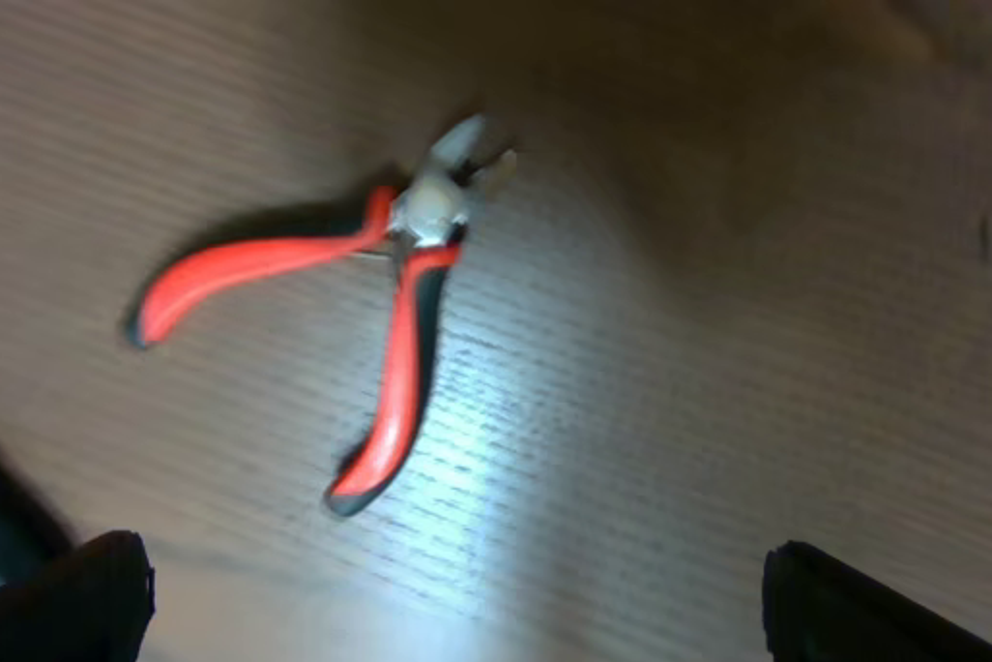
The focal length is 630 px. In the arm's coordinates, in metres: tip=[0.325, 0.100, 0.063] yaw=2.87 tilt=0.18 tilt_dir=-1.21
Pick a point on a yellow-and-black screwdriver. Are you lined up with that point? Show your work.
Yellow-and-black screwdriver: pixel (4, 535)
Where the gripper would land: (485, 390)
Error right in the image ≈ -0.142 m
Error up in the image ≈ -0.050 m
Image right, in the arm's axes = (cos(yaw), sin(yaw)) = (cos(2.87), sin(2.87)) = (-0.963, 0.268)
Image up, in the arm's axes = (-sin(yaw), cos(yaw)) = (-0.268, -0.963)
Move = error right × image right + error up × image up = -0.142 × (-0.963, 0.268) + (-0.050) × (-0.268, -0.963) = (0.150, 0.010) m
Target = tip + move = (0.325, 0.100) + (0.150, 0.010) = (0.475, 0.110) m
Length of the move = √(0.150² + 0.010²) = 0.150 m
Lined up (within 0.02 m)? 0.150 ≥ 0.02, so no
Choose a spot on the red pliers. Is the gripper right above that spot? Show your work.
Red pliers: pixel (418, 219)
Where the gripper would land: (485, 390)
Error right in the image ≈ -0.015 m
Error up in the image ≈ 0.044 m
Image right, in the arm's axes = (cos(yaw), sin(yaw)) = (cos(2.87), sin(2.87)) = (-0.963, 0.268)
Image up, in the arm's axes = (-sin(yaw), cos(yaw)) = (-0.268, -0.963)
Move = error right × image right + error up × image up = -0.015 × (-0.963, 0.268) + 0.044 × (-0.268, -0.963) = (0.003, -0.046) m
Target = tip + move = (0.325, 0.100) + (0.003, -0.046) = (0.328, 0.054) m
Length of the move = √(0.003² + (-0.046)²) = 0.046 m
Lined up (within 0.02 m)? 0.046 ≥ 0.02, so no
